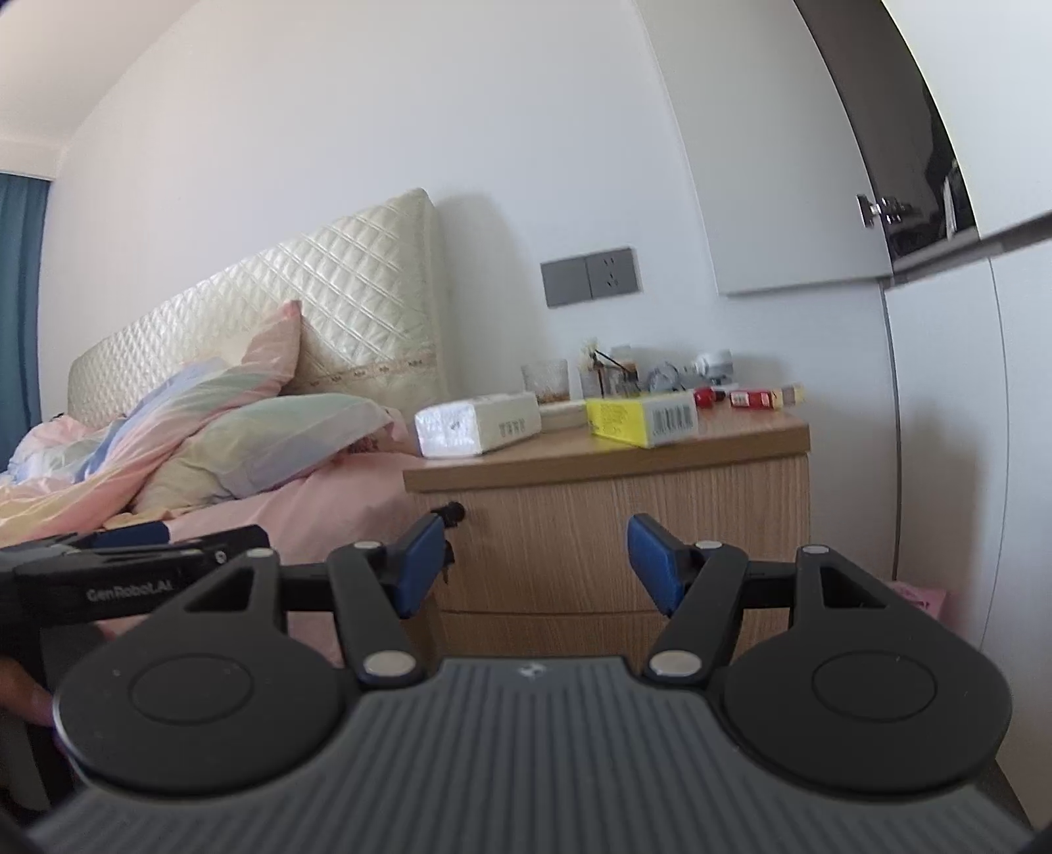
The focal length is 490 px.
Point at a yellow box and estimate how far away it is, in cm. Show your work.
Position in the image: (651, 419)
Edge pixels: (640, 397), (644, 447)
Apparent size = sqrt((644 - 640)**2 + (447 - 397)**2) = 50 px
Real size ~ 4.3 cm
Depth = focal length * real size / apparent size = 490 * 4.3 / 50 = 42.1 cm
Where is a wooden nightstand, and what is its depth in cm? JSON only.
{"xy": [542, 579], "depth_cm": 46.2}
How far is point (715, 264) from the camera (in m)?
0.775
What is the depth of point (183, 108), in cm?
114.0
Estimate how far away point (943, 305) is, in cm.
49.7
